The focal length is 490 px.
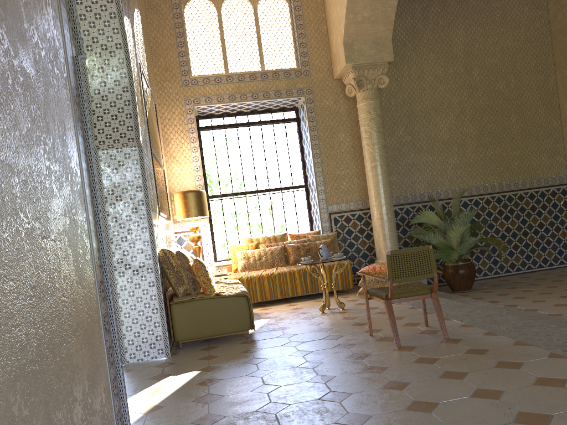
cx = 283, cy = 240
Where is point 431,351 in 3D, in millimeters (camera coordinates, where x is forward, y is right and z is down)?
(5734, 1726, 1308)

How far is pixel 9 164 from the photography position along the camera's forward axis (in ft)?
7.03

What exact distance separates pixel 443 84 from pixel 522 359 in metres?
9.89

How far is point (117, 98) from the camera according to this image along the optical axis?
23.0 feet

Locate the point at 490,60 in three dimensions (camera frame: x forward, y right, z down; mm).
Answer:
(13320, 5634, -4889)

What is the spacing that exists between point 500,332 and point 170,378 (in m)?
4.17

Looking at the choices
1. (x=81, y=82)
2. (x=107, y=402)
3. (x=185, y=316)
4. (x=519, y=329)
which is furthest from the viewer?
(x=185, y=316)

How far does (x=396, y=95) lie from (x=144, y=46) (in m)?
6.51

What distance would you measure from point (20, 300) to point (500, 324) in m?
6.18

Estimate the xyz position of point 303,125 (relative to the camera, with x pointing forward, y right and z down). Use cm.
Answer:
(1314, 53, -307)

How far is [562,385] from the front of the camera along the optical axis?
166 inches

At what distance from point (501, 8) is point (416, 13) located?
8.10 ft

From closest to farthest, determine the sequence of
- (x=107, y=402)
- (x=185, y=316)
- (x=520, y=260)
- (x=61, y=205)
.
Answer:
1. (x=61, y=205)
2. (x=107, y=402)
3. (x=185, y=316)
4. (x=520, y=260)

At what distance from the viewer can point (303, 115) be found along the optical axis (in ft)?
42.4

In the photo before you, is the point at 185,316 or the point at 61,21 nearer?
the point at 61,21

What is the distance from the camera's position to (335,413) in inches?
167

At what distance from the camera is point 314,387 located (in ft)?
16.4

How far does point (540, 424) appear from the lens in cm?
353

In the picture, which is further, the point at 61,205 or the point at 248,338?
the point at 248,338

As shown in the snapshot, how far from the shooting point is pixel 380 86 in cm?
1190

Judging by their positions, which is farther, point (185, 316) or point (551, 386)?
point (185, 316)

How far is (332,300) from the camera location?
10.6 m

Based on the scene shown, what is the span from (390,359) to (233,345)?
2.68 m
